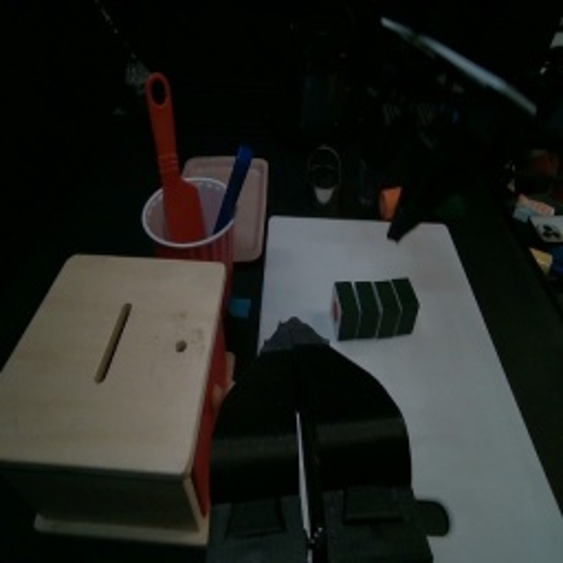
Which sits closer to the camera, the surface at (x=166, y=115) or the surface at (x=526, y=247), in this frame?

surface at (x=166, y=115)

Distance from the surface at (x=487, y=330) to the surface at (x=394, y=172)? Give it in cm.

27.0

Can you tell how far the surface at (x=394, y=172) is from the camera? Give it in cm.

57.5

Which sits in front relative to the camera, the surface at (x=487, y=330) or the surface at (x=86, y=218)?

surface at (x=487, y=330)

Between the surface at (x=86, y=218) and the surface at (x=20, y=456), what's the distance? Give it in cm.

35.8

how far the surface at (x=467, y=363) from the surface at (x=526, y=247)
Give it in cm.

19.6

